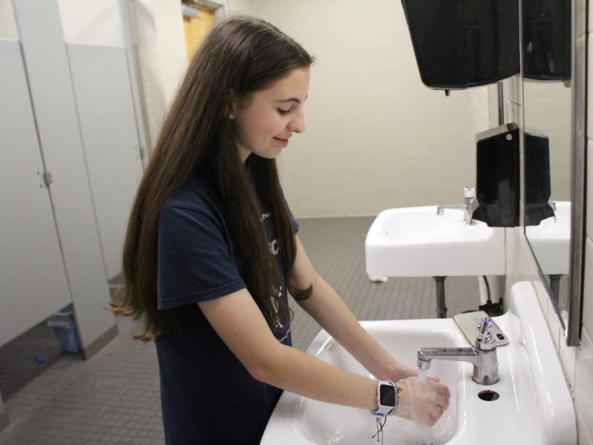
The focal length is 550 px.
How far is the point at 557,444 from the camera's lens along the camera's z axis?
736 millimetres

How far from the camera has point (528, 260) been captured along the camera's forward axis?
1104 millimetres

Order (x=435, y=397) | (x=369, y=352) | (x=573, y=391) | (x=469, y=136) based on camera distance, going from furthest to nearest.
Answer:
1. (x=469, y=136)
2. (x=369, y=352)
3. (x=435, y=397)
4. (x=573, y=391)

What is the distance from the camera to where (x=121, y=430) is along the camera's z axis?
238 cm

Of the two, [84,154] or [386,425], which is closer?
[386,425]

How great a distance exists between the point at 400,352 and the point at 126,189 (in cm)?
284

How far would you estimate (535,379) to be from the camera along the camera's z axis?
2.70ft

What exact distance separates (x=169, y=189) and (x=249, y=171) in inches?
11.5

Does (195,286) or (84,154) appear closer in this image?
(195,286)

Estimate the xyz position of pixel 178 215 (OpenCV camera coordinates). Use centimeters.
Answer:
(-19, -1, 89)

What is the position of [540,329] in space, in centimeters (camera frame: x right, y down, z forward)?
(41, 18, 91)

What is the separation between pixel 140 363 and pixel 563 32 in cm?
278

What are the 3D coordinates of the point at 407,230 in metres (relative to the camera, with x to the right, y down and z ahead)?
(0.45, 0.03, 2.19)

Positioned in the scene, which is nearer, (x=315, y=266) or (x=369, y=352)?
(x=369, y=352)

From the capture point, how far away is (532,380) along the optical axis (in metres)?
0.86

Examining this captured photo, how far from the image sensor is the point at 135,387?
274 centimetres

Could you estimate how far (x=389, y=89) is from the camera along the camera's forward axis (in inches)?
203

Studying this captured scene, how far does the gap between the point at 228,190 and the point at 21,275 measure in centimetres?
212

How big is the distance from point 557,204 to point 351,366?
2.12ft

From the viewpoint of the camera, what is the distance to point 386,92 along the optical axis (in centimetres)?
517

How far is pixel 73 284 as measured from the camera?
119 inches

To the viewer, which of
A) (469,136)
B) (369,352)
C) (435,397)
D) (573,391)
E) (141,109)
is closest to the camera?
(573,391)

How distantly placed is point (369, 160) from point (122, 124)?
2.55 m
